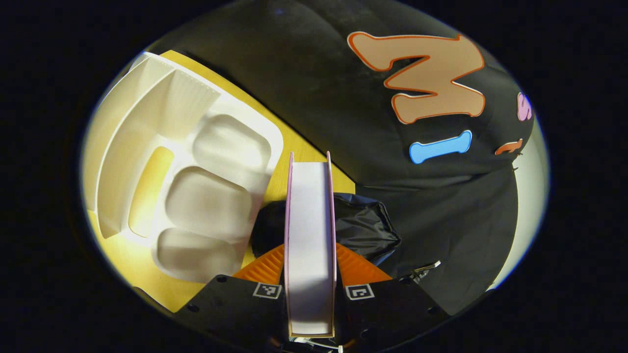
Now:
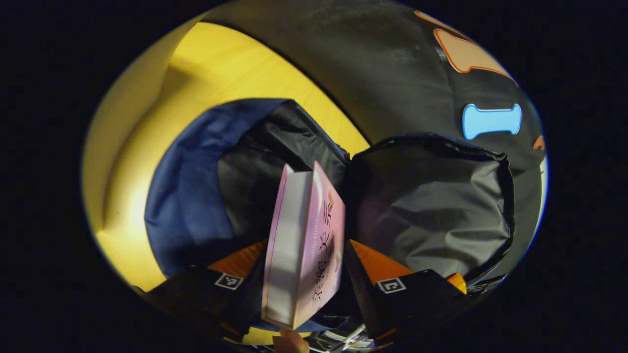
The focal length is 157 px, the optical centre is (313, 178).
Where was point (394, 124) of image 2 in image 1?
[357, 161]
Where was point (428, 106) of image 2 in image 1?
[381, 148]
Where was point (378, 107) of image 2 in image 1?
[343, 152]
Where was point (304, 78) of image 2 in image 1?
[291, 137]
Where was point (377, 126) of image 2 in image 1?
[345, 163]
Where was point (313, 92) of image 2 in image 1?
[297, 147]
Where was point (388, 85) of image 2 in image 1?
[350, 139]
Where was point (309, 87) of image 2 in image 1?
[294, 143]
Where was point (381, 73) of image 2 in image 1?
[345, 133]
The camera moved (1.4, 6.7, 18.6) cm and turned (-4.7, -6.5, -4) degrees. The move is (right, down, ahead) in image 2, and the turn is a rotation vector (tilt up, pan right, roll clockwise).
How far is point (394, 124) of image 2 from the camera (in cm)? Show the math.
In image 1: (357, 161)
Lens distortion: too large to triangulate
Depth ≈ 38.9 cm
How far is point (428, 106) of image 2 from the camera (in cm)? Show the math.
In image 1: (381, 148)
Lens distortion: too large to triangulate
Depth ≈ 27.0 cm
